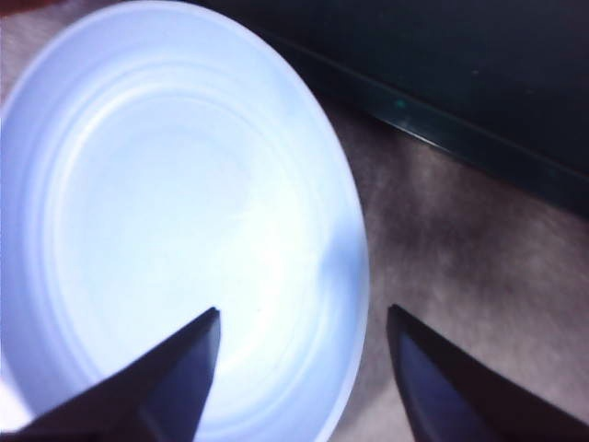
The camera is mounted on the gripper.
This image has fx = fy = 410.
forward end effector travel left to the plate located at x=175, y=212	65 mm
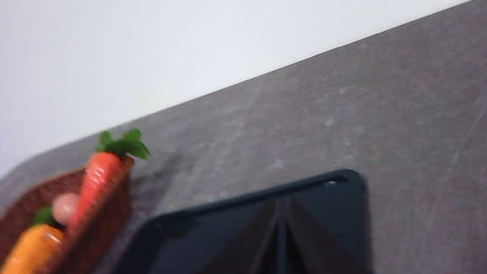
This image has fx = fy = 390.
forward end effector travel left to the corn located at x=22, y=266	214 mm
